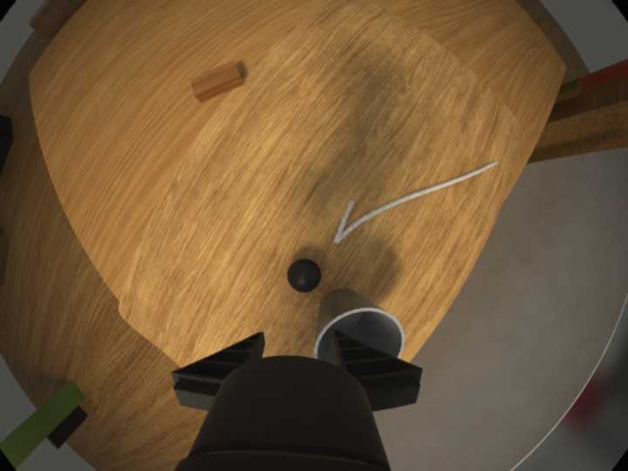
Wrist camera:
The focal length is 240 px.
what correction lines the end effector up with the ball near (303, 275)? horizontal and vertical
right: 0.2 cm; up: 1.4 cm
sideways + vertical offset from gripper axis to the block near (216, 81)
left: 11.1 cm; up: 25.3 cm
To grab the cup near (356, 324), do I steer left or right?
right
